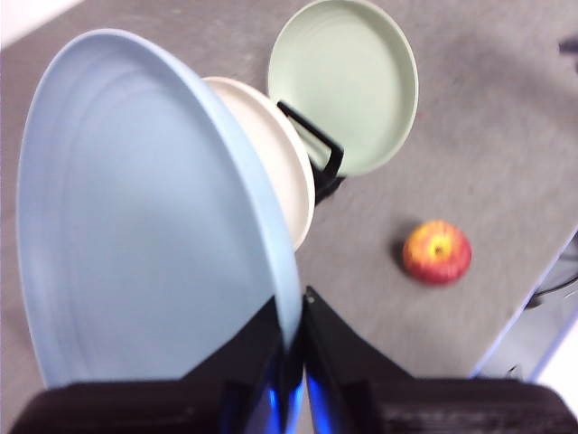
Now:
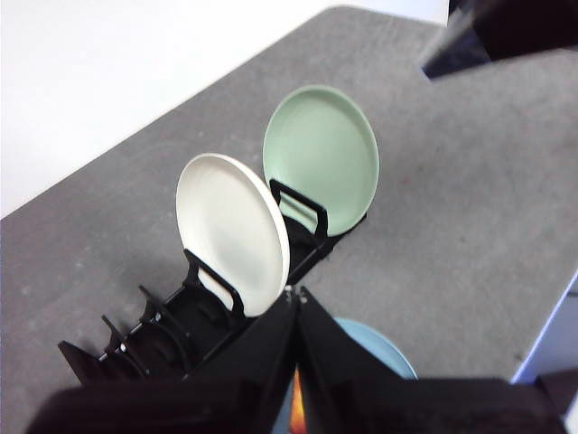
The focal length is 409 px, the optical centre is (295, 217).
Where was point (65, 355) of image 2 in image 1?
hidden
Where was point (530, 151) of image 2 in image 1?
[547, 97]
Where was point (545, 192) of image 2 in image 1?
[555, 146]
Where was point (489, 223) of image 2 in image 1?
[499, 175]
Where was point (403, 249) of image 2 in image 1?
[411, 194]
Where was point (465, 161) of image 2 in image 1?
[482, 99]
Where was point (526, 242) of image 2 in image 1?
[531, 200]
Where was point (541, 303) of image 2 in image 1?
[536, 265]
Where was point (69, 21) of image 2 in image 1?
out of view
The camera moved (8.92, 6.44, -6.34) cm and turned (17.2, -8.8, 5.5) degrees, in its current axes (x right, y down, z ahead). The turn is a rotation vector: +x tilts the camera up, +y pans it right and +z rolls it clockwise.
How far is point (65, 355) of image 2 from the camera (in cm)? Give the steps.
In image 1: hidden, so can't triangulate
Depth ≈ 44.6 cm
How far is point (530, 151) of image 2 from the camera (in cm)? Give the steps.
In image 1: (547, 97)
Lens distortion: small
With the camera's turn undone = (547, 97) rotated by (-17.2, 8.8, -5.5) degrees = (618, 189)
Disparity in x = 618 − 530 = 88 px
Pixels from centre = 618 − 295 = 323 px
Depth = (focal length × move right − pixels from centre × move ahead) / disparity = (409 × 8.92 − 323 × (-6.34)) / 88 = (3648.28 − (-2047.82)) / 88 = 5696.1 / 88 = 64.7 cm
